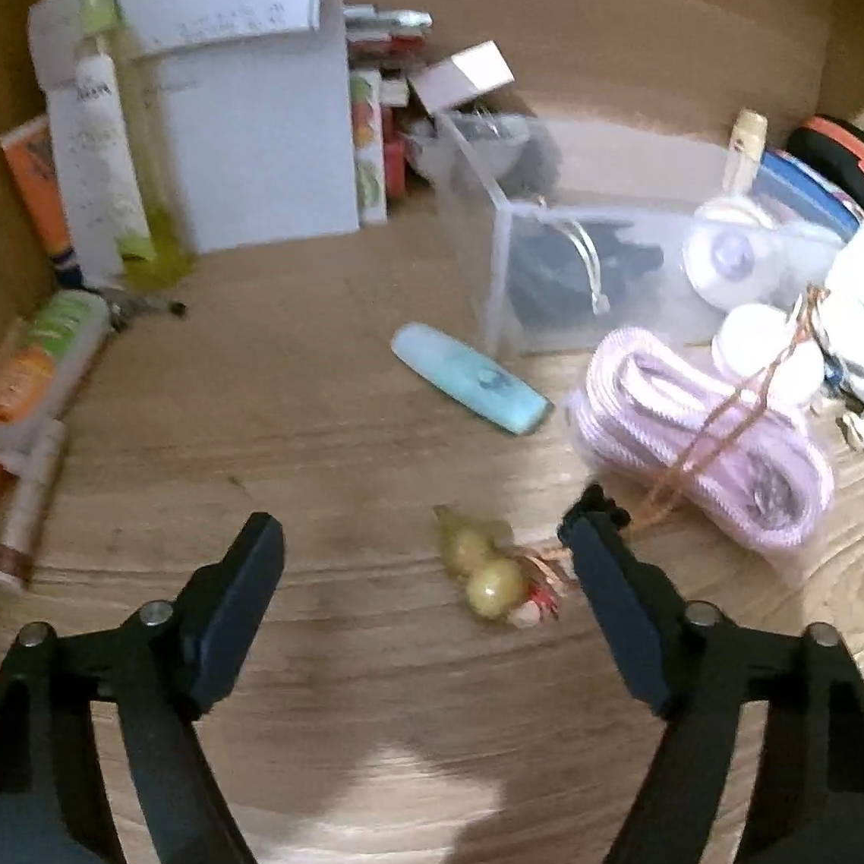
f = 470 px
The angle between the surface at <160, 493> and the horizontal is 0 degrees.
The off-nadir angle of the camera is 39 degrees.
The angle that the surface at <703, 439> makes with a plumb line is 77 degrees.
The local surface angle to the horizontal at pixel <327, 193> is 88 degrees.
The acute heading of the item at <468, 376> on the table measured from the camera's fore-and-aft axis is 49 degrees.
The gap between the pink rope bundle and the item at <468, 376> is 1.0 cm.
